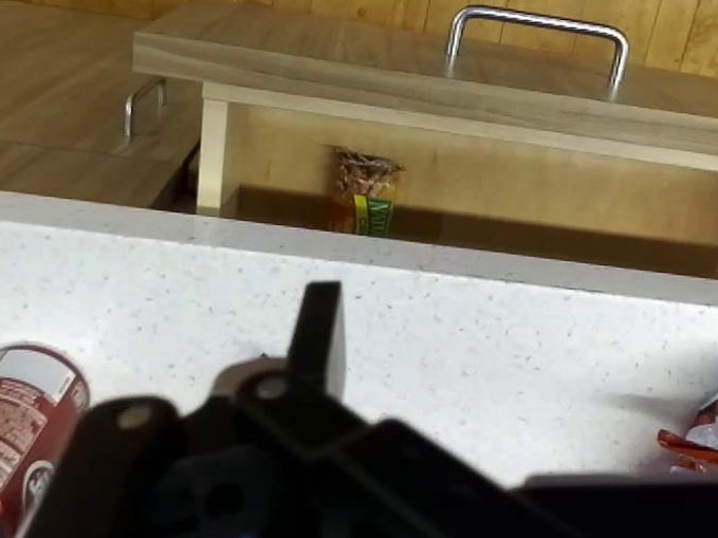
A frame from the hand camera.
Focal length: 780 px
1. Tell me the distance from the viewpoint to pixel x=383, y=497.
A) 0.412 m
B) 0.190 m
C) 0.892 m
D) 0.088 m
D
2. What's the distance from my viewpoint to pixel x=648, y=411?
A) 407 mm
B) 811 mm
A
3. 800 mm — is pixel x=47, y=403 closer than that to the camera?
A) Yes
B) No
A
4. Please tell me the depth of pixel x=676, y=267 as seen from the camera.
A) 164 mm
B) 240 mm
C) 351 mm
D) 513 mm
D
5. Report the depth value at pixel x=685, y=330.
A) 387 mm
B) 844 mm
A
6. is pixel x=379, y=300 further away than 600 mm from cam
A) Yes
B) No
B
